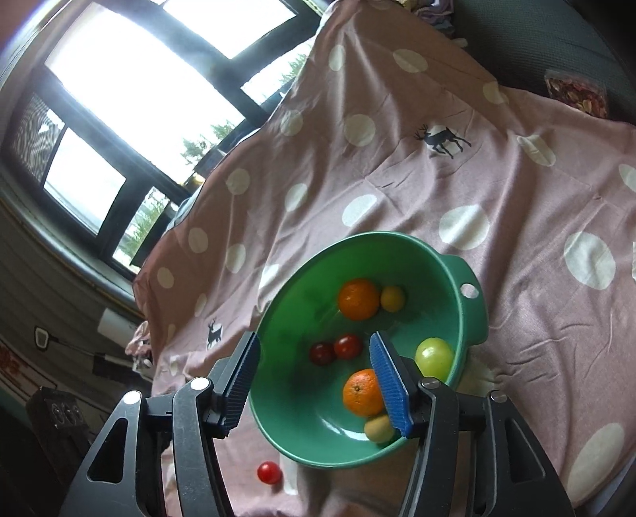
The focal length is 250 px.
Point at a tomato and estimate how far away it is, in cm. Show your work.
Pixel: (348, 347)
Edge pixels: (339, 338), (357, 356)
Span in pixels = √((357 - 339)² + (356 - 338)²) = 25 px
Actual span ≈ 2.6 cm
Depth = focal length · actual span / span in pixels = 250 · 2.6 / 25 = 26.0 cm
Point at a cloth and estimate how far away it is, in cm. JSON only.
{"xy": [511, 201], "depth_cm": 20.0}
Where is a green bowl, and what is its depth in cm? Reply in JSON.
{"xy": [299, 411], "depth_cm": 22.0}
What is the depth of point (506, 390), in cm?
13.1
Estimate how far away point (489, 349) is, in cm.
15.8
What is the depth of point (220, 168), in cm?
57.5
